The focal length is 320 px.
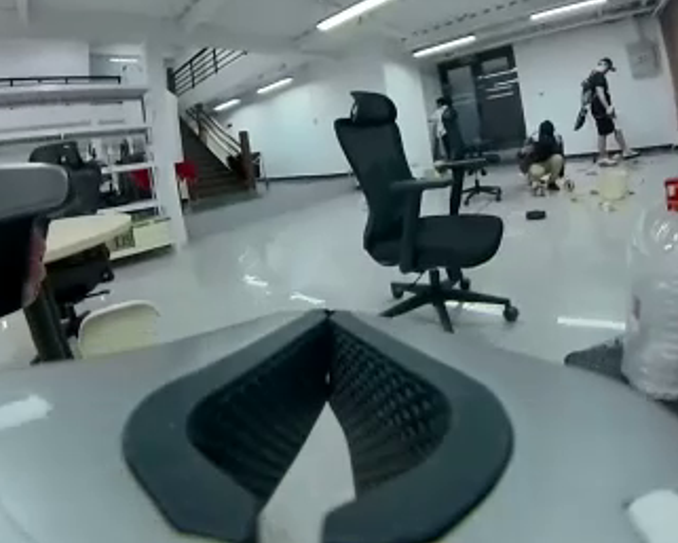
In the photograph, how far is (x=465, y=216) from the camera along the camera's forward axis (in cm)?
151.1

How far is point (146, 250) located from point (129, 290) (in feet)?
4.071

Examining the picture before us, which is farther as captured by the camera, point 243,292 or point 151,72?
point 151,72

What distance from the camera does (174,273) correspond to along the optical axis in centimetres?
274.8

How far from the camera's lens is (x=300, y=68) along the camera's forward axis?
4.936 metres

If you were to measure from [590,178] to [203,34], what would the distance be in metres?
5.674

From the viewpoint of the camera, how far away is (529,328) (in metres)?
1.360

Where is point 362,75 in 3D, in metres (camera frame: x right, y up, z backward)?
(0.403, 3.165, -4.514)

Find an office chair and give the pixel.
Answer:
(421, 216)

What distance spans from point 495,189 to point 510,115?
2582mm

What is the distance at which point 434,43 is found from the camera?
4425 mm

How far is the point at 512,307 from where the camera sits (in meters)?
1.432

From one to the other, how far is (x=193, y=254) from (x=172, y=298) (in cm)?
115.6

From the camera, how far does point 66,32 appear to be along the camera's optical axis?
216.2 cm

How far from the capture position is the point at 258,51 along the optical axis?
3910mm

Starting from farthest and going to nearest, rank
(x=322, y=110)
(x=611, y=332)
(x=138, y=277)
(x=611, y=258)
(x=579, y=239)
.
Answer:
(x=322, y=110) > (x=138, y=277) > (x=579, y=239) > (x=611, y=258) > (x=611, y=332)

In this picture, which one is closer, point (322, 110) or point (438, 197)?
point (438, 197)

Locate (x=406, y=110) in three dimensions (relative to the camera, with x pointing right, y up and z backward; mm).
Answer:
(1209, 2705, -4947)
